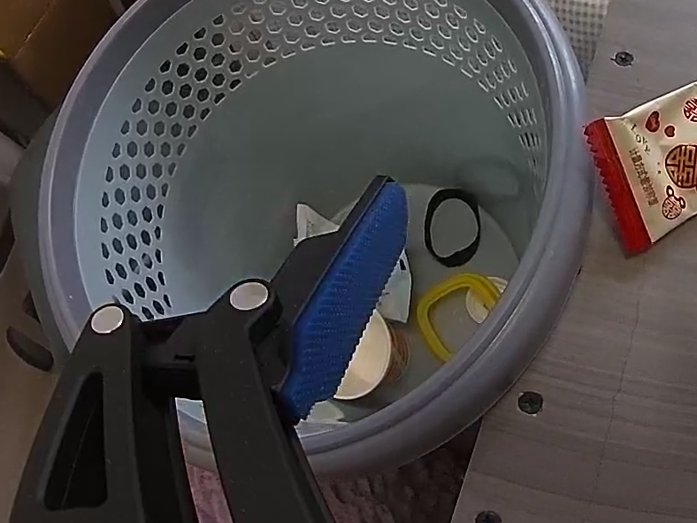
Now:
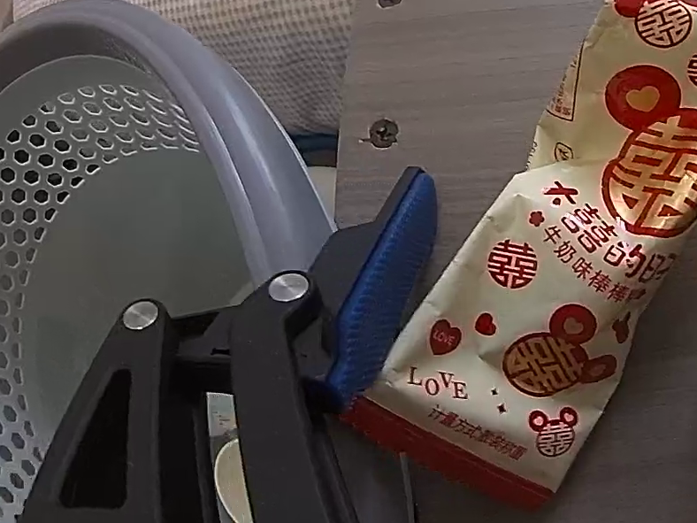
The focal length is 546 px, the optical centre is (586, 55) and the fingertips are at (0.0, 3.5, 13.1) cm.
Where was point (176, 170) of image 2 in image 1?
[382, 64]
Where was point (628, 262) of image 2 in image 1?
out of view
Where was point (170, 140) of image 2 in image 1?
[415, 40]
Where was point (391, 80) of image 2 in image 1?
[632, 33]
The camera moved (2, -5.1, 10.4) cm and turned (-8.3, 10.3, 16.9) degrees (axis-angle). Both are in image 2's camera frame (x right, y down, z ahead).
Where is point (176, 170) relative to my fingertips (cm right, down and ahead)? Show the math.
Match in image 1: (382, 64)
Lens distortion: too large to triangulate
Estimated depth ≈ 19.6 cm
Right of the camera ≈ -19.0 cm
Down from the camera ≈ 5.3 cm
From the fingertips = (right, down, depth) − fingertips = (-19.0, 5.3, 19.6) − (0.0, 3.5, 13.1) = (-19.0, 1.8, 6.5) cm
Between the fingers? no
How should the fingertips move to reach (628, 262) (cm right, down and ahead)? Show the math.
Match in image 1: out of view, so can't triangulate
Estimated depth ≈ 9.8 cm
Right of the camera ≈ 0.8 cm
Down from the camera ≈ 3.9 cm
From the fingertips = (right, down, depth) − fingertips = (0.8, 3.9, 9.8) − (0.0, 3.5, 13.1) = (0.8, 0.4, -3.3) cm
Between the fingers? maybe
